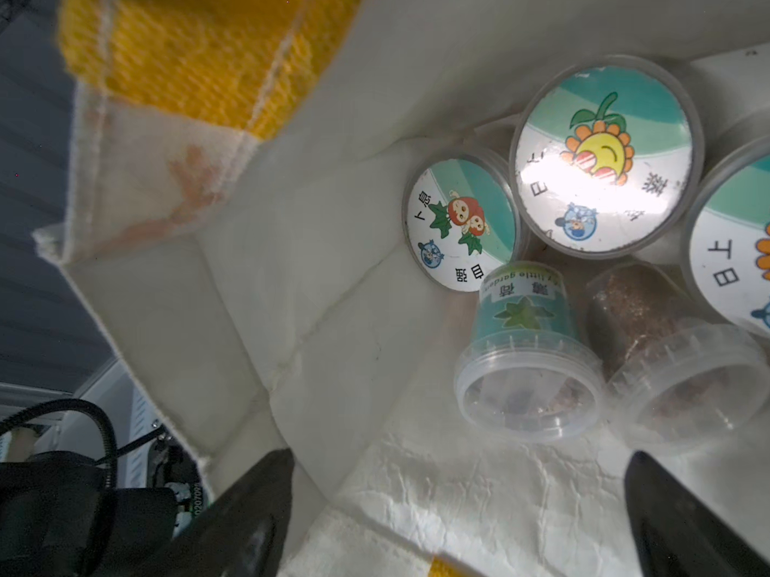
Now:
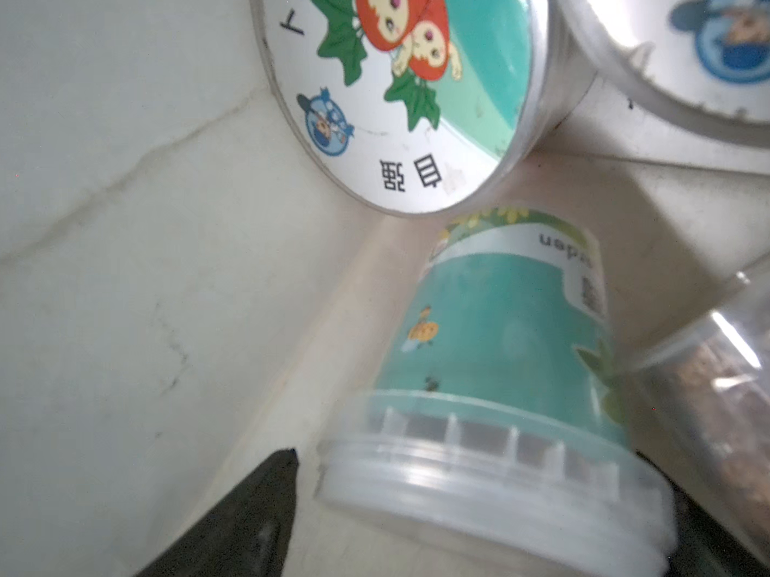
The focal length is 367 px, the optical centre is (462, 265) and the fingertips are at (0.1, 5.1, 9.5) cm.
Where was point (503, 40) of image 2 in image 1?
[505, 222]
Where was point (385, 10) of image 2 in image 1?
[460, 212]
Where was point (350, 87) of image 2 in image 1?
[443, 239]
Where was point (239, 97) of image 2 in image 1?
[398, 248]
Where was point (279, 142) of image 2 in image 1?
[408, 265]
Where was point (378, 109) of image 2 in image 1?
[455, 247]
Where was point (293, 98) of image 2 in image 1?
[416, 244]
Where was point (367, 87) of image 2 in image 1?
[451, 238]
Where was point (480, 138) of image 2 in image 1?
[498, 256]
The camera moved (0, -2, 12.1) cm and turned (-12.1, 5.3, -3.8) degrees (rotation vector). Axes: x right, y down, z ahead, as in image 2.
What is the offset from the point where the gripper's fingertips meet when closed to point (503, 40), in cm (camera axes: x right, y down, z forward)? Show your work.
Match in image 1: (505, 222)
Lens distortion: small, but non-square pixels can throw off triangulation
Estimated depth ≈ 7.6 cm
Right of the camera ≈ 0.9 cm
Down from the camera ≈ -4.4 cm
Offset = (right, down, depth) − fingertips = (0.9, -4.4, 7.6) − (0.1, 5.1, 9.5) = (0.8, -9.5, -1.9) cm
Would the fingertips close on that exact spot? no
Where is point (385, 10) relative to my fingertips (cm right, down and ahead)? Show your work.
Match in image 1: (460, 212)
Lens distortion: small
Corrected for the turn = (460, 212) rotated by (12.1, -5.3, 3.8) degrees = (431, 127)
Parallax in y = 127 − 10 = 117 px
Pixels from centre = 127 − 265 = -138 px
Depth = (focal length × move down − pixels from centre × move ahead) ÷ parallax = (367 × (-2) − (-138) × 12.1) ÷ 117 = (-734 − (-1669.8)) ÷ 117 = 935.8 ÷ 117 = 8.0 cm
Right of the camera ≈ -1.7 cm
Down from the camera ≈ -5.2 cm
Offset = (right, down, depth) − fingertips = (-1.7, -5.2, 8.0) − (0.1, 5.1, 9.5) = (-1.8, -10.3, -1.5) cm
Would the fingertips close on that exact spot? no
